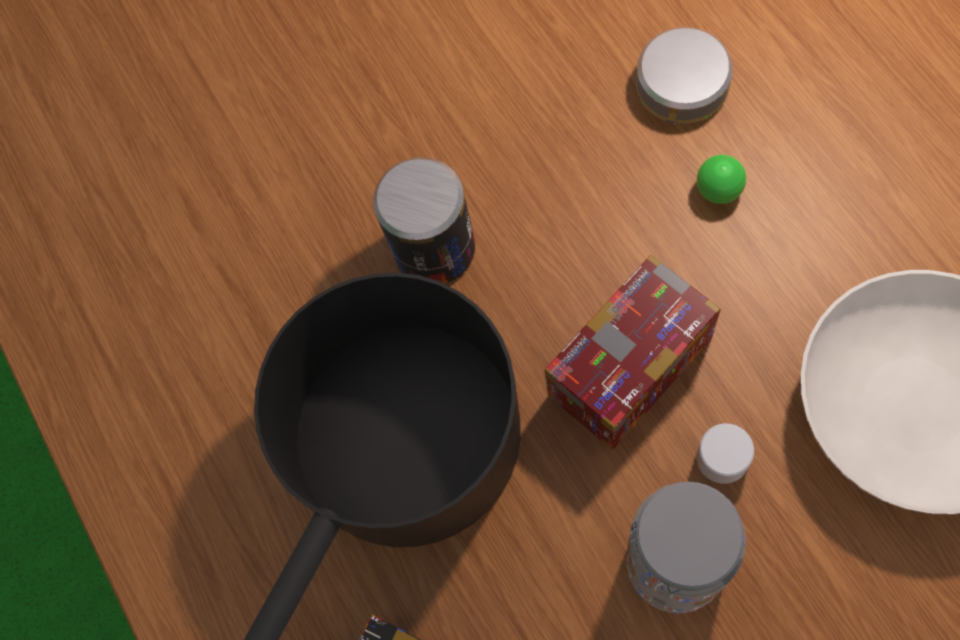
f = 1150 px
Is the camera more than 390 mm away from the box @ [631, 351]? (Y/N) Y.
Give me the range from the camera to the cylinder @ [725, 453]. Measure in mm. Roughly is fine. Depth: 911 mm.
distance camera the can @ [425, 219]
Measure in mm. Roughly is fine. Estimated at 919 mm.
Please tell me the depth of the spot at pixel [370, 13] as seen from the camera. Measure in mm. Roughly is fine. Maybe 1121 mm.
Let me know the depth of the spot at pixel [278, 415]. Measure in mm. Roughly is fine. 926 mm from the camera.
